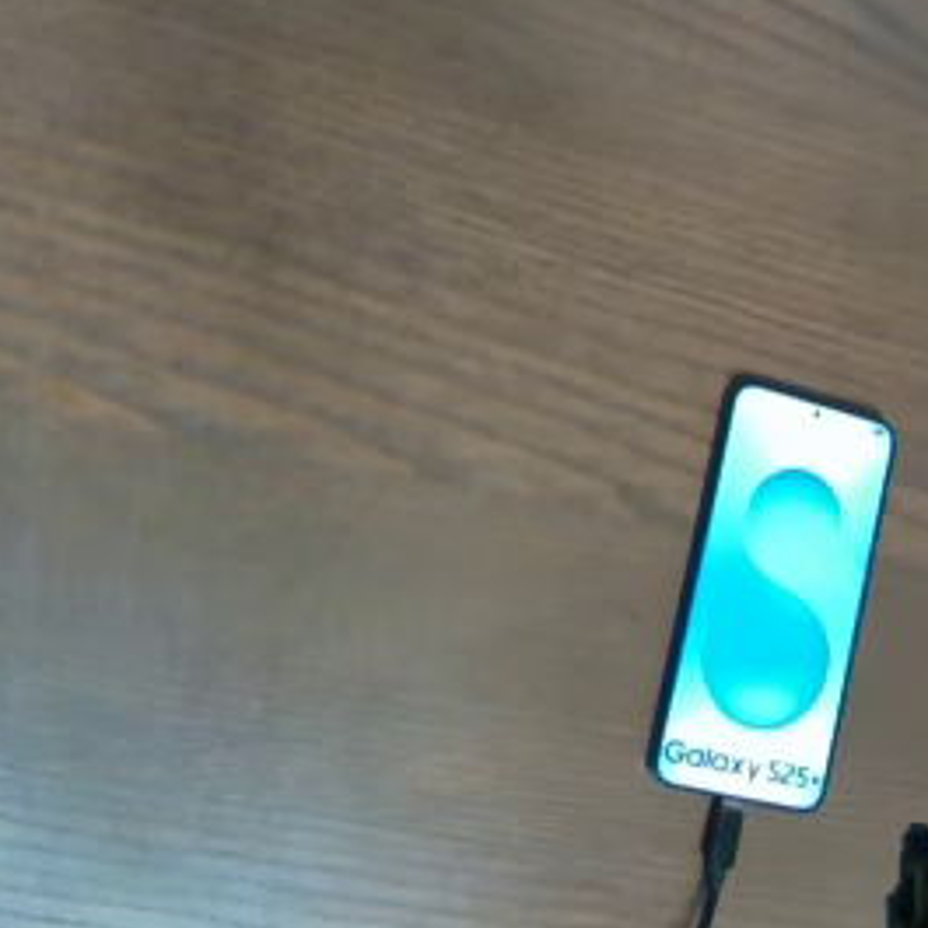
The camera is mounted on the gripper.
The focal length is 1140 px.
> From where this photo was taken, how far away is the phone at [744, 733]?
43.8 cm
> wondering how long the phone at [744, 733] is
15.9 cm
